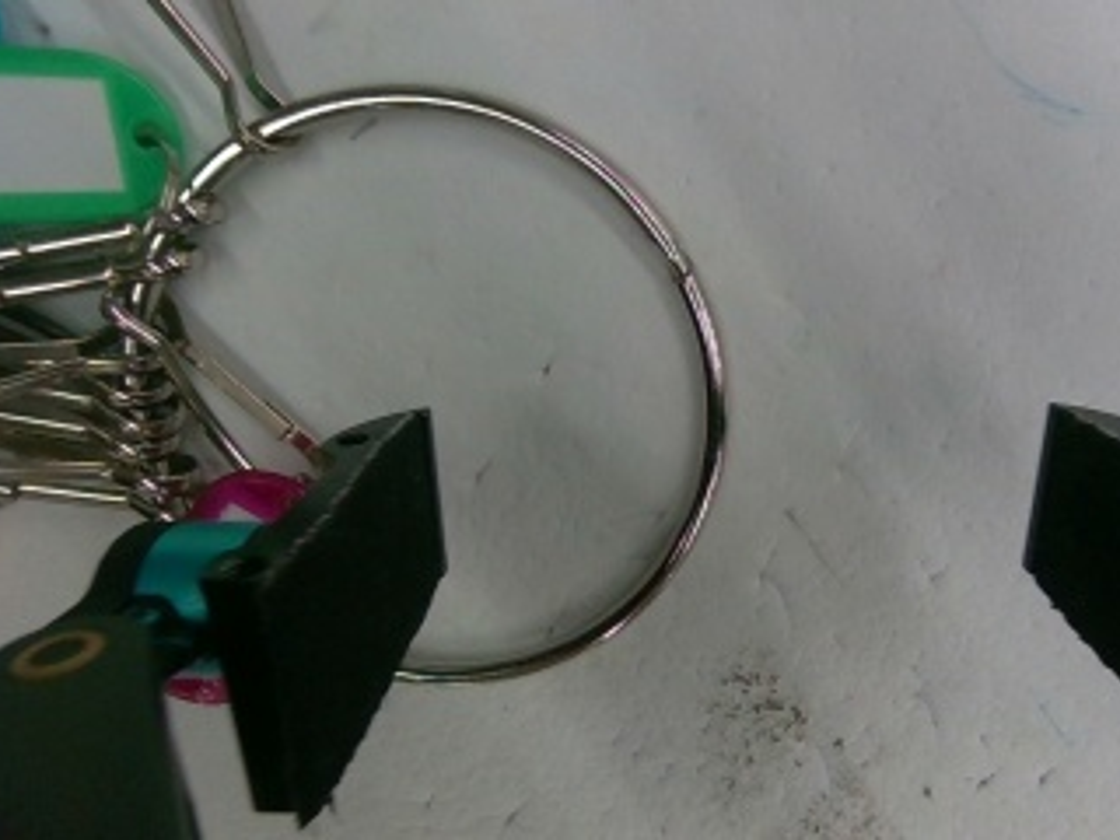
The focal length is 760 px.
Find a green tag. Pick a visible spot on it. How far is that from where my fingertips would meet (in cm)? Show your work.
Where the fingertips would meet: at (713, 477), depth ≈ 11.2 cm
Green tag: at (40, 120), depth ≈ 9.6 cm
Forward = object depth − fingertip depth = 9.6 − 11.2 = -1.6 cm
Right of the fingertips ≈ -8.7 cm
Down from the fingertips ≈ -4.7 cm
Distance = √(forward² + right² + down²) = √((-1.6)² + (-8.7)² + (-4.7)²) = 10.0 cm
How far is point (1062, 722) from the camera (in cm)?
12.3
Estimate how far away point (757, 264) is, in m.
0.11
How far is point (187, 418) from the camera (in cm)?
11.0
